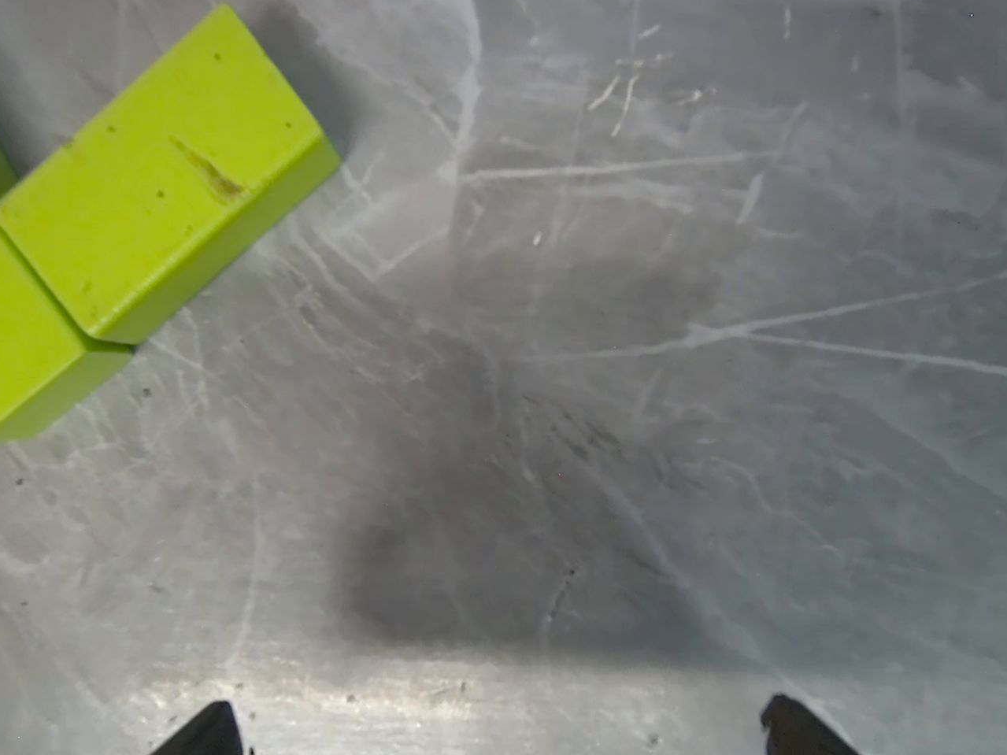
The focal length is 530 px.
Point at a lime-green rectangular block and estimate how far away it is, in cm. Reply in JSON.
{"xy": [202, 153], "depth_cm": 10.5}
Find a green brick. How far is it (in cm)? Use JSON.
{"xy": [3, 356], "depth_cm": 10.7}
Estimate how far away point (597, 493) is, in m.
0.125
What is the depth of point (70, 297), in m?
0.106
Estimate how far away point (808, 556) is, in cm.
12.7
